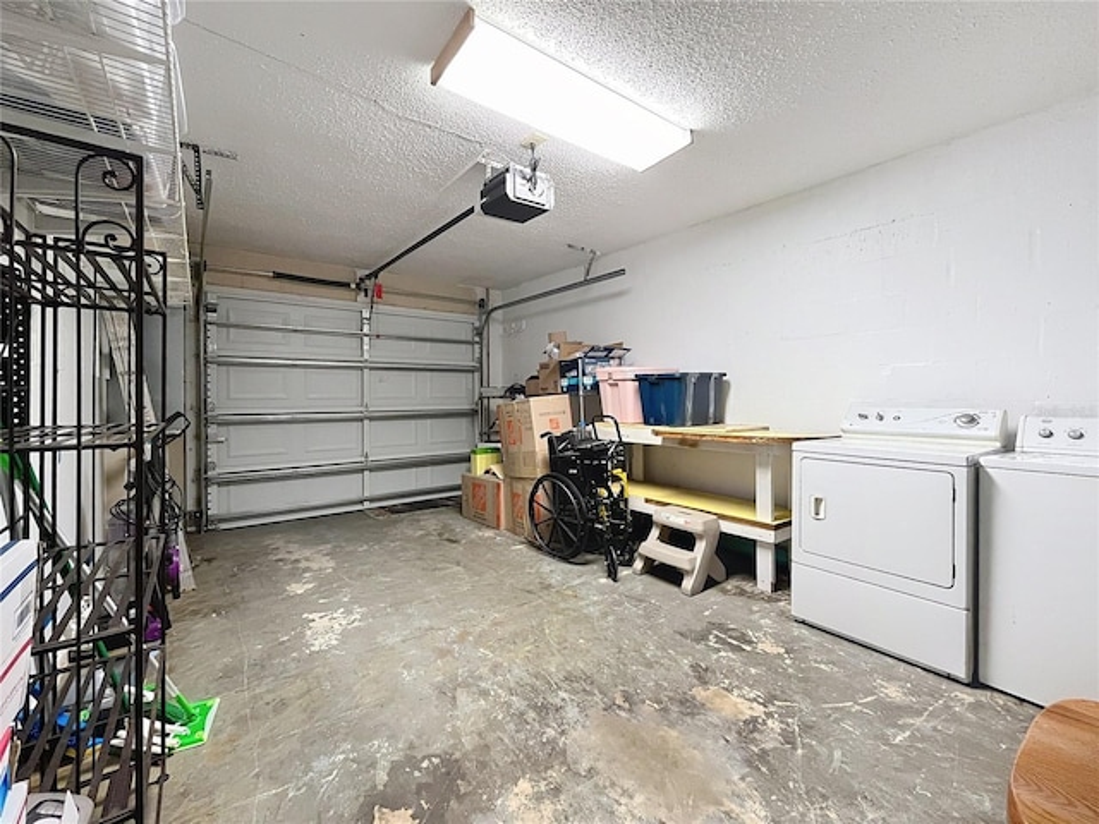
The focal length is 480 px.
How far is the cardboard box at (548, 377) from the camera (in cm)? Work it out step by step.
Opposite edges: (551, 359), (551, 394)
Real size ≈ 34.3 cm
Size in the image = 394 − 359 = 35 px
Depth = focal length × real size / size in the image = 480 × 34.3 / 35 = 470.4 cm
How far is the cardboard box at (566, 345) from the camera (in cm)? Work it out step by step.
Opposite edges: (546, 345), (587, 345)
Real size ≈ 40.5 cm
Size in the image = 587 − 546 = 41 px
Depth = focal length × real size / size in the image = 480 × 40.5 / 41 = 474.1 cm
